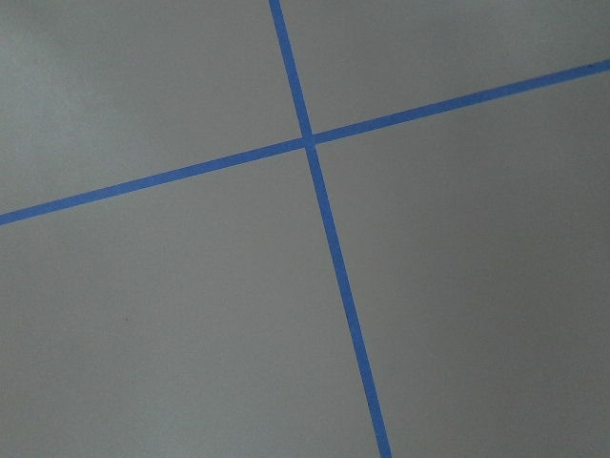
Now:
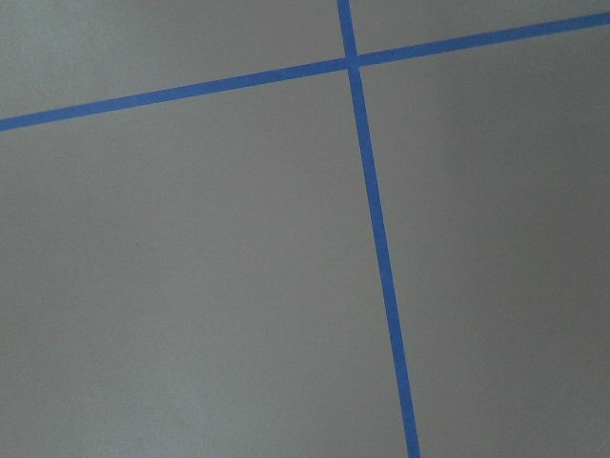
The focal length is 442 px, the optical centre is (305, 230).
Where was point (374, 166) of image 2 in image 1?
[335, 231]
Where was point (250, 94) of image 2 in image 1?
[220, 176]
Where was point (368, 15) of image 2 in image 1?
[319, 99]
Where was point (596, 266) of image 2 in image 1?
[547, 307]
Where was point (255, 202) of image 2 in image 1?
[231, 272]
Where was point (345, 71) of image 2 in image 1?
[303, 149]
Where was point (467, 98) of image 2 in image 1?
[413, 165]
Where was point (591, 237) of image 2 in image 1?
[540, 280]
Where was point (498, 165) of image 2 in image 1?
[448, 222]
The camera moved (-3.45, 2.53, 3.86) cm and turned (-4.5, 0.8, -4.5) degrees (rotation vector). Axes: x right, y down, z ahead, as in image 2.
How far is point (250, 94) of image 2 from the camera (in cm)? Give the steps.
Same point in image 1: (220, 176)
Lens distortion: small
Without the rotation = (220, 176) rotated by (4.5, -0.8, 4.5) degrees = (218, 133)
Shift in y = 133 - 94 = 39 px
Pixels from centre = 133 - 230 = -97 px
Depth = (focal length * move down - pixels from centre * move ahead) / shift = (442 * 2.53 - (-97) * 3.86) / 39 = (1118.26 - (-374.42)) / 39 = 1492.68 / 39 = 38.3 cm
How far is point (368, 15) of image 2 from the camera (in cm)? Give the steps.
Same point in image 1: (319, 99)
Lens distortion: small
Without the rotation = (319, 99) rotated by (4.5, -0.8, 4.5) degrees = (325, 62)
Shift in y = 62 - 15 = 47 px
Pixels from centre = 62 - 230 = -168 px
Depth = (focal length * move down - pixels from centre * move ahead) / shift = (442 * 2.53 - (-168) * 3.86) / 47 = (1118.26 - (-648.48)) / 47 = 1766.74 / 47 = 37.6 cm
